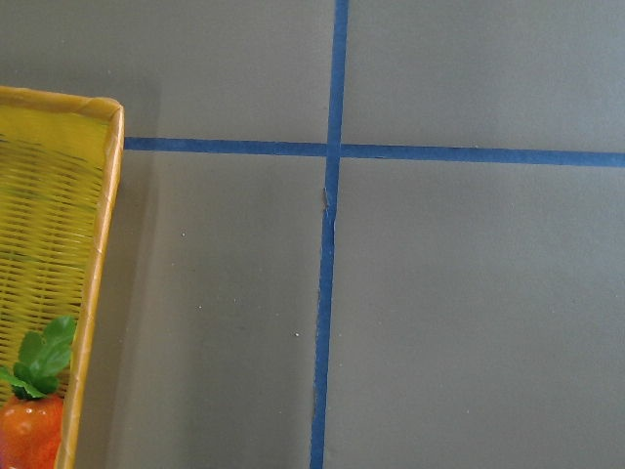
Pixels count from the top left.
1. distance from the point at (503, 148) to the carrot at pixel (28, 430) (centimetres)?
Approximately 39.6 cm.
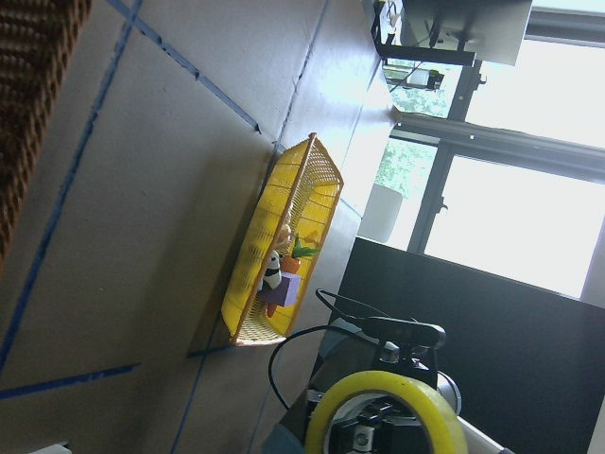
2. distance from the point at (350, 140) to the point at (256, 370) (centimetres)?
Approximately 63.1 cm.
